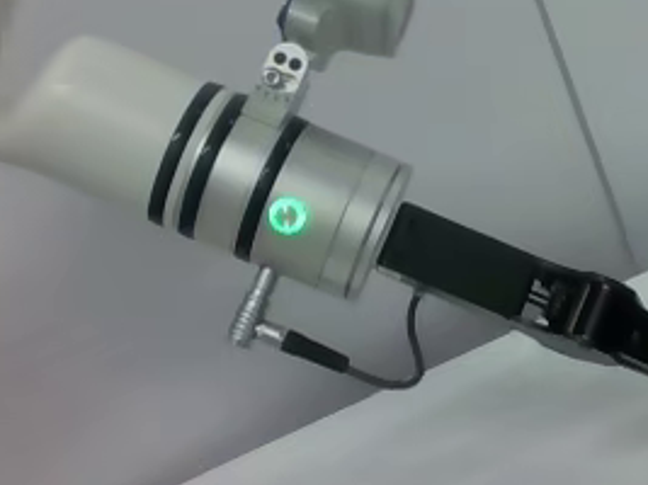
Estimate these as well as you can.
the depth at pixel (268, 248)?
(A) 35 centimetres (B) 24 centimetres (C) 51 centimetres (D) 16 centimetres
(C)

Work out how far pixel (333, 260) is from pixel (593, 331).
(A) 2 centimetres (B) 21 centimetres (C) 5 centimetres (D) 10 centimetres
(D)

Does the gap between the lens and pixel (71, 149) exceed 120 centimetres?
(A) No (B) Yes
(A)

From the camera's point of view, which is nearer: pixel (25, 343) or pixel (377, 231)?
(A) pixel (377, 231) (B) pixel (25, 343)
(A)

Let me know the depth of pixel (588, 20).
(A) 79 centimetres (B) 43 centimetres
(A)

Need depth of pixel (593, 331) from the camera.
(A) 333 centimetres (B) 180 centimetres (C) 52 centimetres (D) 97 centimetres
(C)

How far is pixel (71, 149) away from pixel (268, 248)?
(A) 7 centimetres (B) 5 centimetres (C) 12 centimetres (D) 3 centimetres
(A)

